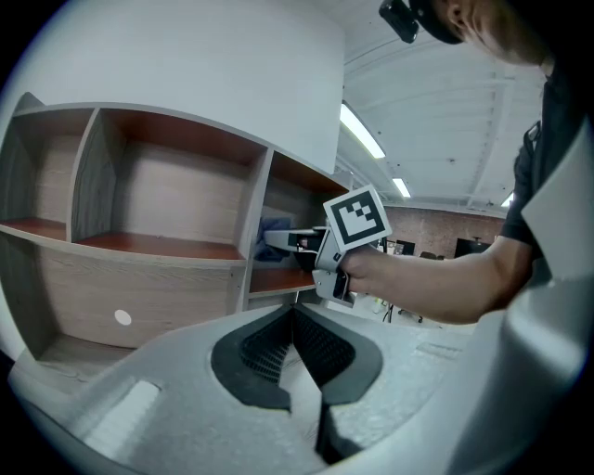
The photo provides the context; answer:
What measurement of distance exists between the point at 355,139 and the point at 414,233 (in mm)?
3733

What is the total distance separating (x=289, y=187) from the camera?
419 millimetres

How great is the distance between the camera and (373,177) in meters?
3.39

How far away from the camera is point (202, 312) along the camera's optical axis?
0.32 m

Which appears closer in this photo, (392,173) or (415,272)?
(415,272)

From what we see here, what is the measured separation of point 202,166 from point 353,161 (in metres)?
3.47

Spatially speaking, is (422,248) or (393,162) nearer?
(393,162)

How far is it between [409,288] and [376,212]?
116mm

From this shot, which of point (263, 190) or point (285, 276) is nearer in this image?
point (263, 190)

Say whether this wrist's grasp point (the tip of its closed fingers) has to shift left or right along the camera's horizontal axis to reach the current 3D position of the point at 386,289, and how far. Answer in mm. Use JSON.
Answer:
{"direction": "right", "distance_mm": 121}

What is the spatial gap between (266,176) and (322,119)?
453 millimetres

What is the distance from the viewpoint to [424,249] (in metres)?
3.53

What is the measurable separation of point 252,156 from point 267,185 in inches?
4.61

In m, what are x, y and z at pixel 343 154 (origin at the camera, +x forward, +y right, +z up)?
(2.713, 1.077, 1.758)

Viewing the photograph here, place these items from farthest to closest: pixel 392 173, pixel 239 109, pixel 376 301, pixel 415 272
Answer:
pixel 392 173
pixel 376 301
pixel 239 109
pixel 415 272

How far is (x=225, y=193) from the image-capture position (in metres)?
0.31

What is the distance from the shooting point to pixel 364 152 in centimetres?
244.6

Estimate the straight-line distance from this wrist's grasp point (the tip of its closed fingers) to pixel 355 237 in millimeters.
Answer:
93

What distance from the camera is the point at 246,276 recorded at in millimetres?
239

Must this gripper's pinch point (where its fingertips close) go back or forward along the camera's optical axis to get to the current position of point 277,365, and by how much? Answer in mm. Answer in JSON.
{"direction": "back", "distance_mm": 31}

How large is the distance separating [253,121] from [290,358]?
2.400 ft

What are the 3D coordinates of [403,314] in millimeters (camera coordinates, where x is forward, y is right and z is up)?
(2014, 2021, -1469)

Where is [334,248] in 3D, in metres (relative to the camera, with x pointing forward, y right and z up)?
(0.168, 0.049, -0.016)

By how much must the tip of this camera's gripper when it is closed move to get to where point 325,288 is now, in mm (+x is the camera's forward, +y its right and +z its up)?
(90, 38, -26)

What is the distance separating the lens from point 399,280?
0.16 metres

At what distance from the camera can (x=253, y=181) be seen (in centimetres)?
25.5

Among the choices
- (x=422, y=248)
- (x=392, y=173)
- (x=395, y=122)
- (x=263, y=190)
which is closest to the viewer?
(x=263, y=190)
